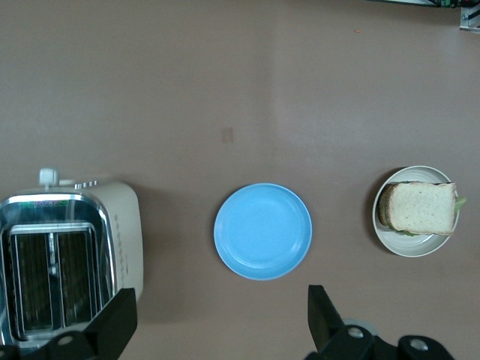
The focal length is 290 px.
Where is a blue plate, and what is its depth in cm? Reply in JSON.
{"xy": [262, 230], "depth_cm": 60.1}
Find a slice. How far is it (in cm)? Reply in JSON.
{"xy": [415, 208], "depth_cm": 57.6}
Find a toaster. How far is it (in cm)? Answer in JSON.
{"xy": [70, 238], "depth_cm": 40.1}
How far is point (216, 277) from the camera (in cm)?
60.5
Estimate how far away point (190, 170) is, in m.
0.580
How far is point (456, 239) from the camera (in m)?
0.657
